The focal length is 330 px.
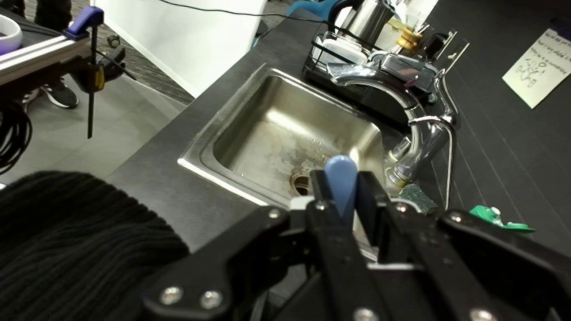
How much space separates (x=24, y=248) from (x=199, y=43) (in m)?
1.710

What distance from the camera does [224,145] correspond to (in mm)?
678

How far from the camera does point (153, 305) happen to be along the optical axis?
0.077 m

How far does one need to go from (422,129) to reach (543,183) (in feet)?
0.730

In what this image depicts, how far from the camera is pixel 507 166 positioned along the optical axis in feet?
2.063

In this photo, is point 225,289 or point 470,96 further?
point 470,96

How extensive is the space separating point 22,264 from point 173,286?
0.350 feet

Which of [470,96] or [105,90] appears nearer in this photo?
[470,96]

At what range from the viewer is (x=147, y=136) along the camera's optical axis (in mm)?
1725

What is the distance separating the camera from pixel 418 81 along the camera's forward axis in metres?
0.852

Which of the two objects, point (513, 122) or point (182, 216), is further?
point (513, 122)

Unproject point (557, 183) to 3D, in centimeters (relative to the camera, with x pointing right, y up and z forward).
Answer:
(42.5, -3.6, 51.2)

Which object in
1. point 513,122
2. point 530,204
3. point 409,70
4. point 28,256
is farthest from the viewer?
point 409,70

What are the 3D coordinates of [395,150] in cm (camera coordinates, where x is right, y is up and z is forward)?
(27.6, 2.6, 81.8)

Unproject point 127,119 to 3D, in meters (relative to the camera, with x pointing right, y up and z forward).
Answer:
(-0.850, 0.221, 1.760)

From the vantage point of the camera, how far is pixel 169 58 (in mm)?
1920

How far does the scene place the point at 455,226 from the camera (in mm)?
116

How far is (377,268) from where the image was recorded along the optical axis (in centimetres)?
9.6

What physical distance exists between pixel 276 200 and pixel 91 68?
451mm

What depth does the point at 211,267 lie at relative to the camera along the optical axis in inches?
3.58

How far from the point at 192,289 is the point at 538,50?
34.73 inches

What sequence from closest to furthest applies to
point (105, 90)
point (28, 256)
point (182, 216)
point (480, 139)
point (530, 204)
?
point (28, 256), point (182, 216), point (530, 204), point (480, 139), point (105, 90)

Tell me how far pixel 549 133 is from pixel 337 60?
0.499 m
